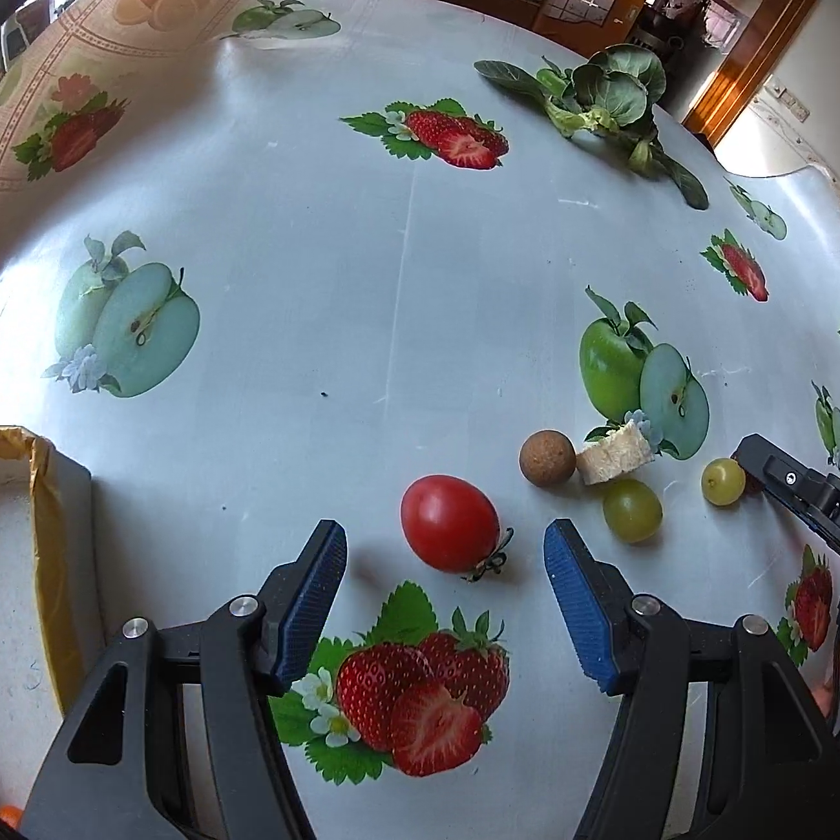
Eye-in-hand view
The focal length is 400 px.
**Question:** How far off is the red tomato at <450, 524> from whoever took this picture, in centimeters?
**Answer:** 11.5 cm

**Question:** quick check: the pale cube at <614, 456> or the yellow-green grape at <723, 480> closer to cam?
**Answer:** the pale cube

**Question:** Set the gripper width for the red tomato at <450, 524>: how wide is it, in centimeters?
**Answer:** 3.3 cm

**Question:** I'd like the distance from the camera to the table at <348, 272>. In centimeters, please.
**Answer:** 15.3 cm

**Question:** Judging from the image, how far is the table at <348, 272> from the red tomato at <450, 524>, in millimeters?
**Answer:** 108 mm

